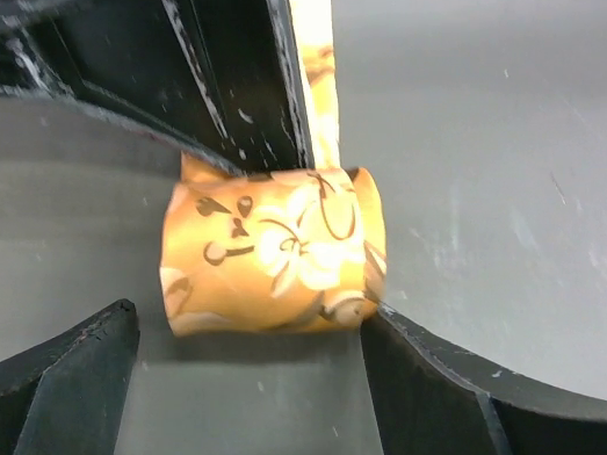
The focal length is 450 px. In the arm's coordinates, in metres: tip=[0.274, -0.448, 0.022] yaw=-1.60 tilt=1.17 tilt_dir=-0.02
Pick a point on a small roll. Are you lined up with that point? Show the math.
Small roll: pixel (277, 252)
Where the gripper would land if lowered vertically: (246, 310)
Gap right in the image ≈ 0.010 m
Gap up in the image ≈ 0.008 m
Image right, in the arm's axes = (cos(yaw), sin(yaw)) = (cos(-1.60), sin(-1.60)) = (-0.029, -1.000)
Image up, in the arm's axes = (-sin(yaw), cos(yaw)) = (1.000, -0.029)
Move = gap right × image right + gap up × image up = 0.010 × (-0.029, -1.000) + 0.008 × (1.000, -0.029) = (0.008, -0.010) m
Target = tip + move = (0.274, -0.448) + (0.008, -0.010) = (0.282, -0.458) m
Length of the move = √(0.008² + (-0.010)²) = 0.013 m
Lined up (within 0.02 m)? 0.013 < 0.02, so yes
